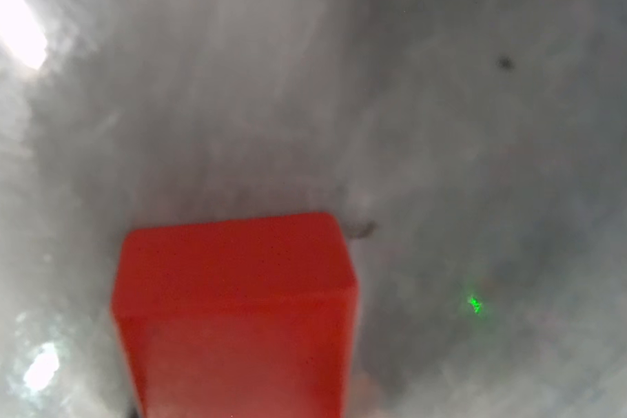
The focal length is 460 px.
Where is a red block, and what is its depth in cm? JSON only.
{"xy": [234, 297], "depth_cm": 5.9}
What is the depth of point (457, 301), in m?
0.077
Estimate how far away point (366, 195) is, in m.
0.064
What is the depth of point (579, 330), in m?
0.083
